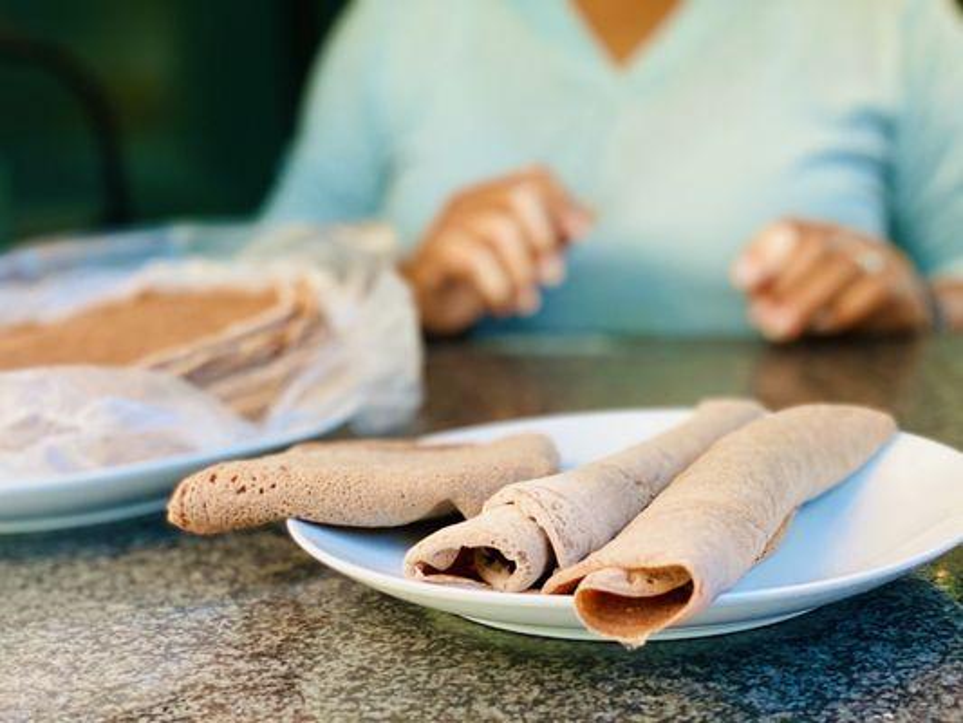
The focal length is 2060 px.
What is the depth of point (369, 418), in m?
1.069
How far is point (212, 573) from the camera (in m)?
0.873
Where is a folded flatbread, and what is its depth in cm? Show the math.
Position in the image: (356, 481)
Opposite edges: (168, 503), (555, 460)
Span in the image = sqrt((555 - 168)**2 + (503 - 460)**2) = 389 px
Real span ~ 15.5 cm
Depth = focal length * real span / span in the image = 2060 * 15.5 / 389 = 82.1 cm
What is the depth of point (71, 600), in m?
0.860
